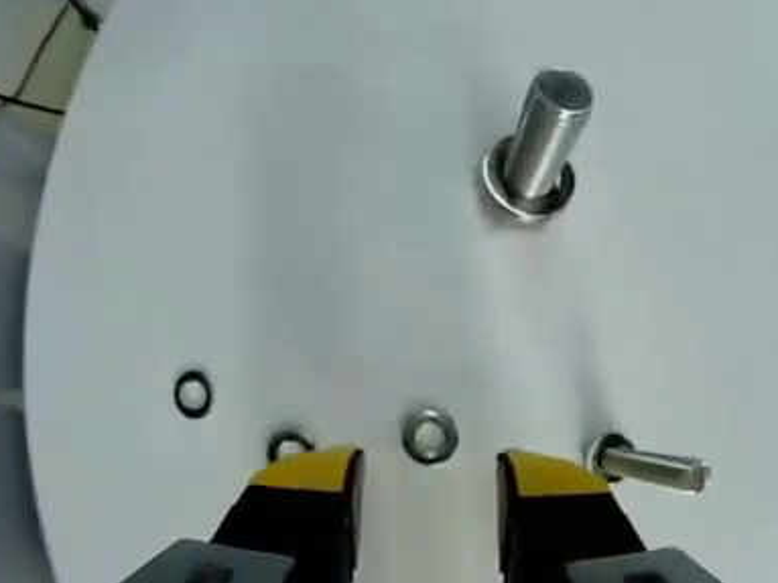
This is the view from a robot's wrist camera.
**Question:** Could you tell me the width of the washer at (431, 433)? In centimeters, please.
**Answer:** 1.9 centimeters

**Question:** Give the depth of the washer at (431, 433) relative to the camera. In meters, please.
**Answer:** 0.140 meters

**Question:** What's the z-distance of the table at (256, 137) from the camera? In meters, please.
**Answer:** 0.181 meters

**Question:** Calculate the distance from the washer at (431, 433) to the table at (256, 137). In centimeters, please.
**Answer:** 14.5 centimeters

